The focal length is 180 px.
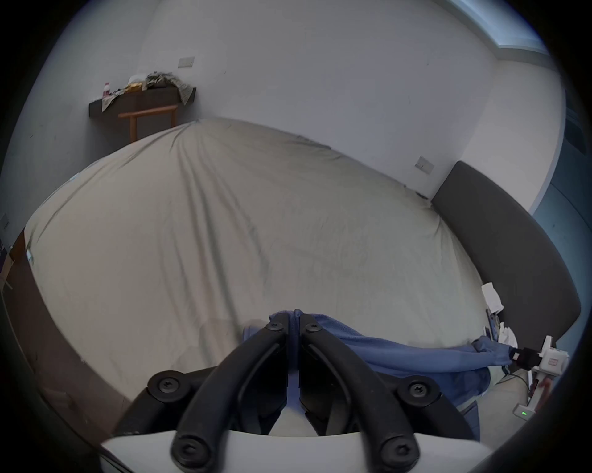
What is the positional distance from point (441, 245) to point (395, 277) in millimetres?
546

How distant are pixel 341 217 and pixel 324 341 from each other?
469 millimetres

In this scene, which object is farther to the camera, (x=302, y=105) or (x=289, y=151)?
(x=302, y=105)

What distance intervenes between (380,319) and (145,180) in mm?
670

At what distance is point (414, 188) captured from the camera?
4.172 ft

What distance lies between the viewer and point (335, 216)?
1.664ft

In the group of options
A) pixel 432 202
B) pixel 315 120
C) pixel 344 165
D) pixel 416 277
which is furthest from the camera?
pixel 432 202

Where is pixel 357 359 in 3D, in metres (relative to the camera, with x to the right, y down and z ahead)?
(0.026, 0.051, 0.059)

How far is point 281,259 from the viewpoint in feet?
1.09

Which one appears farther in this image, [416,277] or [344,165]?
[344,165]

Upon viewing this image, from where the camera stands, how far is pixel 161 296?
0.664 ft

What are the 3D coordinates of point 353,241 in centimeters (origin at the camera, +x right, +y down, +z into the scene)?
(15.1, 1.2, 44.4)

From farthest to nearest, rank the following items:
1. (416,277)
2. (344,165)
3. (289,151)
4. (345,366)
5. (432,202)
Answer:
(432,202) → (344,165) → (289,151) → (416,277) → (345,366)

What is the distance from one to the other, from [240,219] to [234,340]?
25.2cm

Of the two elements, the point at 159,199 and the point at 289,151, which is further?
the point at 289,151

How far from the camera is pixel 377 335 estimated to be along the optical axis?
0.27 meters

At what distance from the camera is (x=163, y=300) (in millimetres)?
200

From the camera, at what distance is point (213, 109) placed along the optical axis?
1.08 meters

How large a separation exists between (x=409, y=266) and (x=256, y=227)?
44.6 cm

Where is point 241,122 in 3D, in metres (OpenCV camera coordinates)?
(-0.415, -0.882, 1.113)

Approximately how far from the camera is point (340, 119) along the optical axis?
41.51 inches

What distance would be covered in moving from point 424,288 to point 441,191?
1269 mm

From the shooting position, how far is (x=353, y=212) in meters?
0.56
